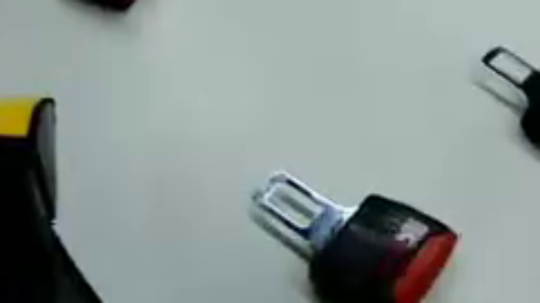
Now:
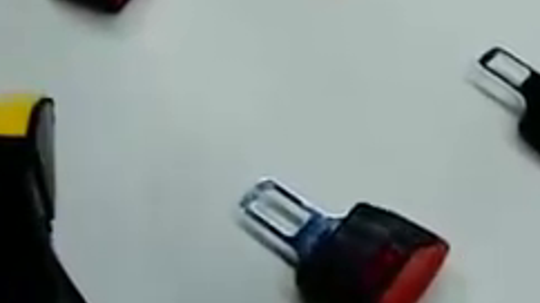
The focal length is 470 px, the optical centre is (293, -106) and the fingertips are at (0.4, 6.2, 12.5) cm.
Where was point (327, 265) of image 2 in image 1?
[339, 256]
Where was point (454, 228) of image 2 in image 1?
[460, 218]
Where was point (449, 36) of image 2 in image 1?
[452, 37]
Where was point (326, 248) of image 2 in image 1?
[339, 240]
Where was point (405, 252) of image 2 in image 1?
[415, 242]
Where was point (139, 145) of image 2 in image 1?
[148, 143]
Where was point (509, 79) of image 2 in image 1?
[511, 77]
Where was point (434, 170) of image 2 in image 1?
[438, 165]
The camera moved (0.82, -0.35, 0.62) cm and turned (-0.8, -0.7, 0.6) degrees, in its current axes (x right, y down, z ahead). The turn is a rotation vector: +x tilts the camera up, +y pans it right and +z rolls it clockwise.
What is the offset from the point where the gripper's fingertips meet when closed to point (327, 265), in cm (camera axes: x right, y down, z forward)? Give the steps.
Match in image 1: (339, 256)
Lens distortion: too large to triangulate
Estimated depth: about 13.6 cm
Right of the camera: about 1.3 cm
Down from the camera: about 14.1 cm
From the fingertips = (right, down, depth) - fingertips = (1.3, 14.1, 13.6) - (0.4, 6.2, 12.5) = (0.9, 7.9, 1.1) cm
If I closed now, would that point be between the fingertips? no
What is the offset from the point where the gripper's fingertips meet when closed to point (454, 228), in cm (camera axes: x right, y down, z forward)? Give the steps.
Match in image 1: (460, 218)
Lens distortion: too large to triangulate
Estimated depth: about 16.1 cm
Right of the camera: about 7.1 cm
Down from the camera: about 14.9 cm
From the fingertips = (right, down, depth) - fingertips = (7.1, 14.9, 16.1) - (0.4, 6.2, 12.5) = (6.7, 8.7, 3.6) cm
If I closed now, would that point be between the fingertips? no
